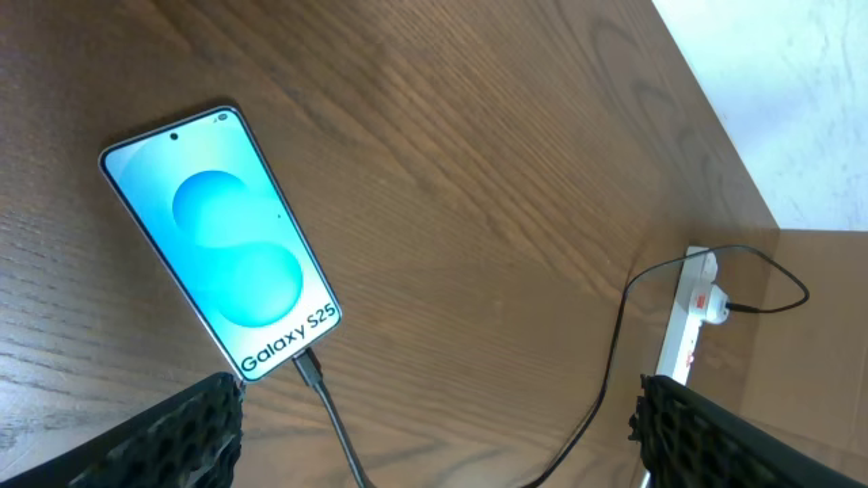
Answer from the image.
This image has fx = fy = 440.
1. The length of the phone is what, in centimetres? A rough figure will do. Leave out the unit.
14
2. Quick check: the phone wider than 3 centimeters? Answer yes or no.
Yes.
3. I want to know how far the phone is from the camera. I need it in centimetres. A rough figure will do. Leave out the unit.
22
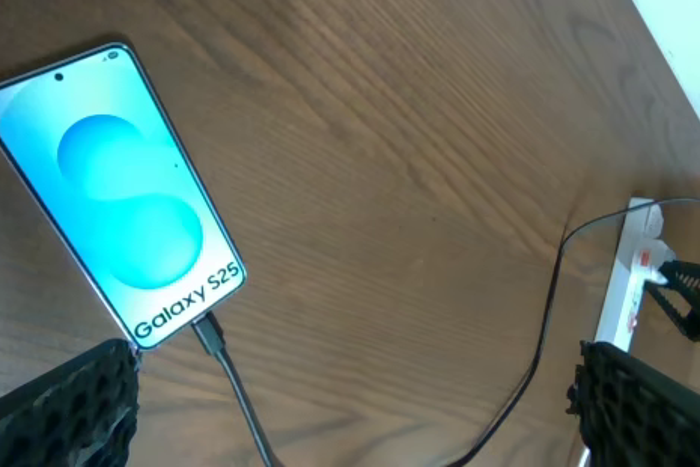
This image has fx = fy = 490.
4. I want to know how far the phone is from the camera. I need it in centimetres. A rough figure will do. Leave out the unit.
22
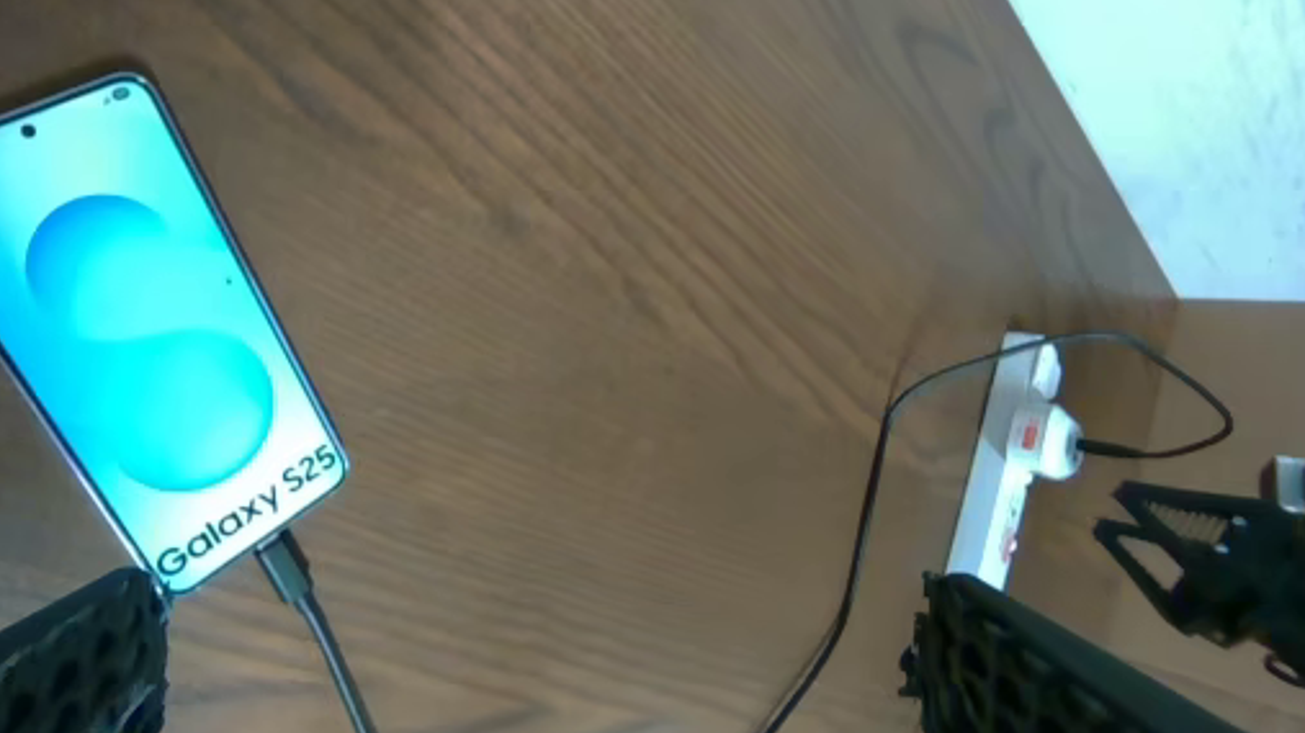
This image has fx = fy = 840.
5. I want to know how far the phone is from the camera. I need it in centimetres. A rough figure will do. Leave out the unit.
22
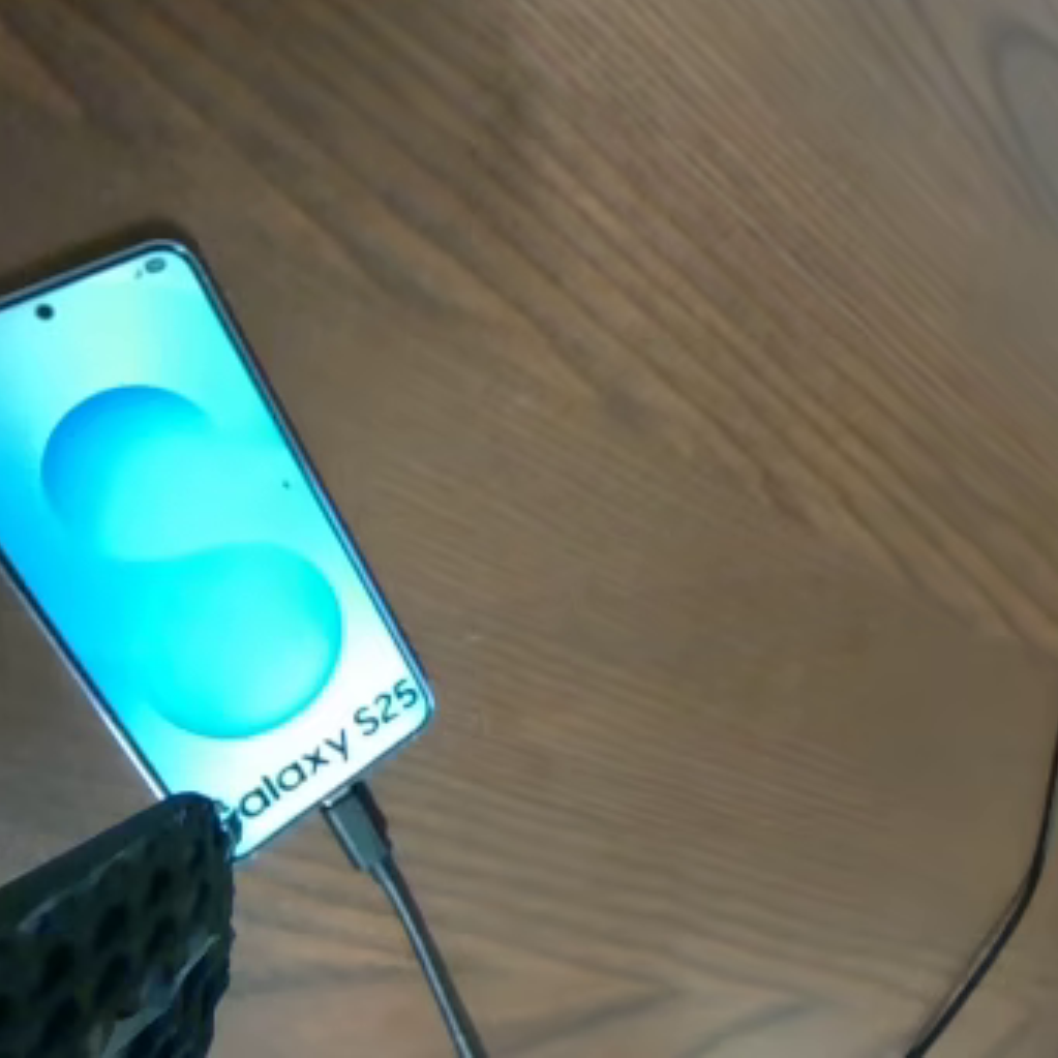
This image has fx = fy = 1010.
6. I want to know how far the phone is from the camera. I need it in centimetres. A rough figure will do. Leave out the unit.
23
